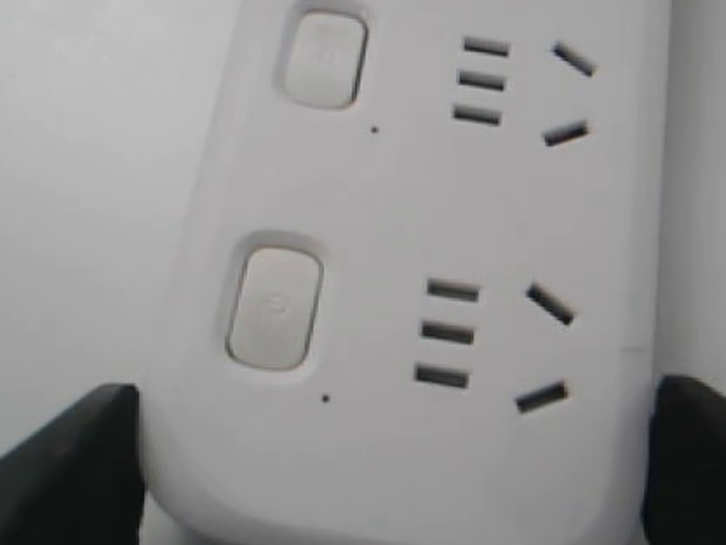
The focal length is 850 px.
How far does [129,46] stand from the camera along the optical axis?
171 mm

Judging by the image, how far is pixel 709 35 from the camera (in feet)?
0.585

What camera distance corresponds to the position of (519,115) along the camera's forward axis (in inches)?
5.13

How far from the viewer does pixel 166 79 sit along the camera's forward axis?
16.9 cm

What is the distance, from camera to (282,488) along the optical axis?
11.1cm

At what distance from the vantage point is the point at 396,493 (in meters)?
0.111

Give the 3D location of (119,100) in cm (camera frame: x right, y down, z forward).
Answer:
(-4.7, -3.3, 16.7)

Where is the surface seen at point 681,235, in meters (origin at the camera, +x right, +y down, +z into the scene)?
(0.061, -0.007, 0.164)

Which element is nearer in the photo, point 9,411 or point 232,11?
point 9,411

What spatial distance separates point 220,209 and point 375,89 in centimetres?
3.0

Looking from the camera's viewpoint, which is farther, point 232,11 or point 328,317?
point 232,11

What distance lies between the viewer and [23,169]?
0.532 ft

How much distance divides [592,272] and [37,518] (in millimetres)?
79

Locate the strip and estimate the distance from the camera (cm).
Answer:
[408,450], 11.3 cm

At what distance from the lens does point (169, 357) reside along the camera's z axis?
0.381 feet

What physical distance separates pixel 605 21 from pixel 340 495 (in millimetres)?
86

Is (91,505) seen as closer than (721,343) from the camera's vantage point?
Yes
